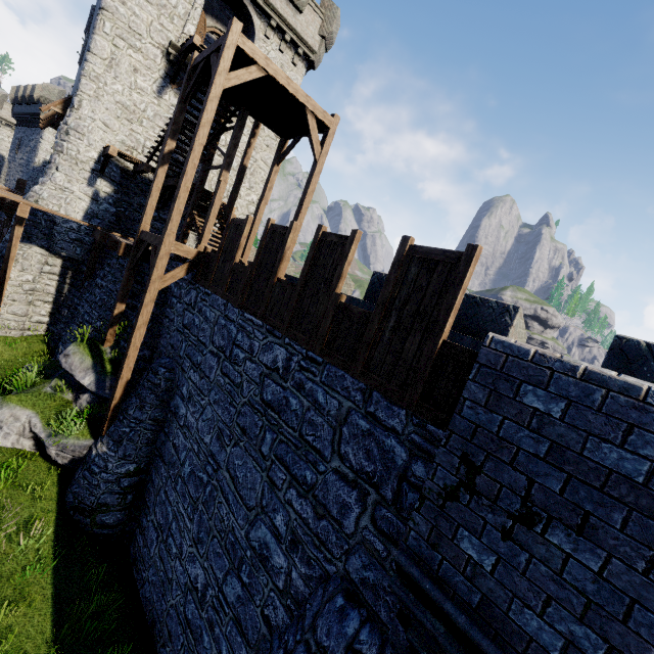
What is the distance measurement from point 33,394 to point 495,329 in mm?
13667

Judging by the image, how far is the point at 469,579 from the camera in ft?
9.86

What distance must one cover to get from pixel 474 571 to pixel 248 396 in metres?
4.97

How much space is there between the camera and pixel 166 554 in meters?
8.05

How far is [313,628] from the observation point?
4109 millimetres

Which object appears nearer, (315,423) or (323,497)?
(323,497)

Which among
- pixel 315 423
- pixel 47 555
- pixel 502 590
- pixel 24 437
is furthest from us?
pixel 24 437

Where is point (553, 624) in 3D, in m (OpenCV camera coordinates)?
(1.76, 2.32, 2.55)

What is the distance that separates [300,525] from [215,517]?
2.72 metres

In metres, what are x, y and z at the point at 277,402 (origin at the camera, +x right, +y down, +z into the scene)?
(-0.94, 1.42, 6.19)

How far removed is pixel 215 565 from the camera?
21.5ft

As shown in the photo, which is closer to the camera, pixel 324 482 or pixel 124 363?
pixel 324 482

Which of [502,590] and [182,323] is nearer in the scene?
[502,590]

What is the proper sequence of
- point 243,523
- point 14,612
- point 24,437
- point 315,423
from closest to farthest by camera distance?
point 315,423 < point 243,523 < point 14,612 < point 24,437

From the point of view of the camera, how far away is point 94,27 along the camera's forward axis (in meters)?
14.2

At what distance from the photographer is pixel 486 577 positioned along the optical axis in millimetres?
2914

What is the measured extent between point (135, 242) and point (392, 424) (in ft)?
35.9

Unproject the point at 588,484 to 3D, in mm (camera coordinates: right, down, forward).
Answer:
(2048, 1238, 2564)

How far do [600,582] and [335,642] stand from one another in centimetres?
298

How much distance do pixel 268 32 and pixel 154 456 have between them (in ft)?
72.3

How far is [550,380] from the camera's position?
9.42 ft

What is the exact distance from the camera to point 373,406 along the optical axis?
4.67 metres

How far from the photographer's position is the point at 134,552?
9.37 m
